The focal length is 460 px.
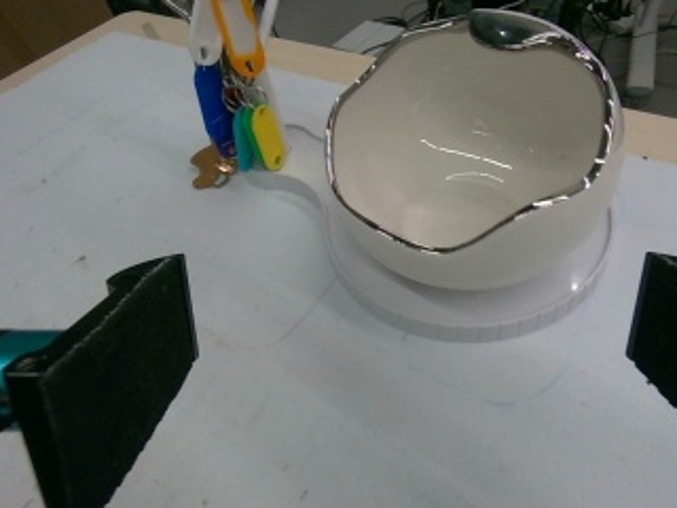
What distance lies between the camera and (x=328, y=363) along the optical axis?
23.8 cm

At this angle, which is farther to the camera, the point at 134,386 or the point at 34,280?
the point at 34,280

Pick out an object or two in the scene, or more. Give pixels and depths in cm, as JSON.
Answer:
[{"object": "white egg-shaped bowl", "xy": [474, 159], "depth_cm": 26.1}]

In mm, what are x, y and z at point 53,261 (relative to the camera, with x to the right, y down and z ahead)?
(-194, 5, 323)

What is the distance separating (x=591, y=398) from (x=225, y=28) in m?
0.26

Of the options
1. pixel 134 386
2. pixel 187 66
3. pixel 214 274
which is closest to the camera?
pixel 134 386

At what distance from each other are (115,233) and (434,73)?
0.24m

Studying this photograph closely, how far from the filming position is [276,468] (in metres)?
0.21

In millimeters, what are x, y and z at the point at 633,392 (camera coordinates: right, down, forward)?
(134, 63, 201)

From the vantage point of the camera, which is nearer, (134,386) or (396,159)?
(134,386)

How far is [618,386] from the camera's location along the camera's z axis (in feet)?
0.67

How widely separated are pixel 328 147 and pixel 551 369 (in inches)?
5.94

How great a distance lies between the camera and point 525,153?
23.9cm

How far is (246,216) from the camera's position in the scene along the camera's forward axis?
0.32 m

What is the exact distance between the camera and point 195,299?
280 mm

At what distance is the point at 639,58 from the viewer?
4.421ft

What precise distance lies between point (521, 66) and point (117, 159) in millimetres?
323

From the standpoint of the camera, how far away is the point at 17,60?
1.59 metres
